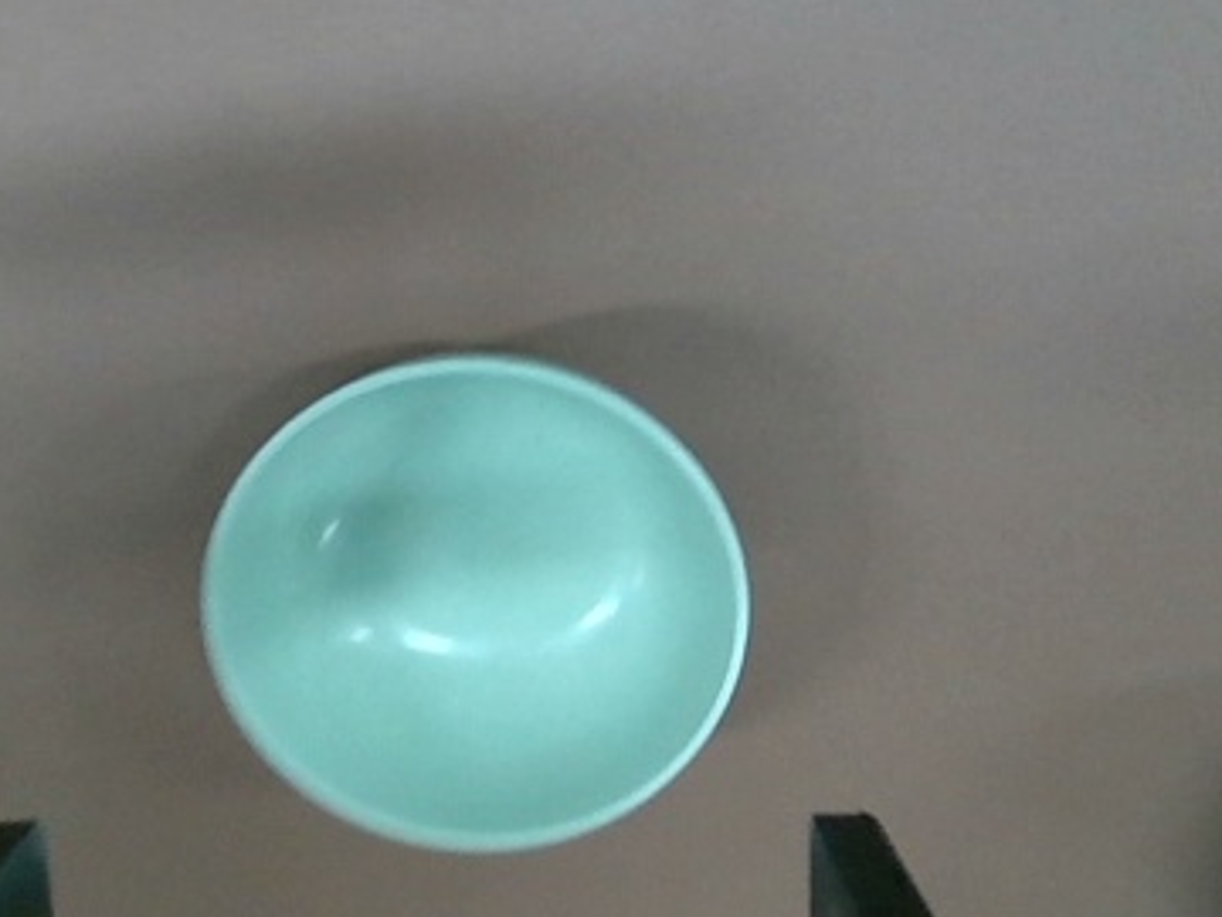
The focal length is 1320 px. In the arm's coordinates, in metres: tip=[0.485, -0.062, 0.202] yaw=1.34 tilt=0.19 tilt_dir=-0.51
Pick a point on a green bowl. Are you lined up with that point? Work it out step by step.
Green bowl: pixel (480, 575)
Where the gripper would land: (510, 373)
Gap right in the picture ≈ -0.010 m
Gap up in the picture ≈ -0.062 m
Picture right, in the arm's axes = (cos(yaw), sin(yaw)) = (cos(1.34), sin(1.34)) = (0.229, 0.973)
Picture up, in the arm's axes = (-sin(yaw), cos(yaw)) = (-0.973, 0.229)
Move = gap right · picture right + gap up · picture up = -0.010 · (0.229, 0.973) + (-0.062) · (-0.973, 0.229) = (0.058, -0.024) m
New position = tip + move = (0.485, -0.062) + (0.058, -0.024) = (0.543, -0.086) m
Length of the move = √(0.058² + (-0.024)²) = 0.063 m
Lined up (within 0.02 m)? 0.063 ≥ 0.02, so no
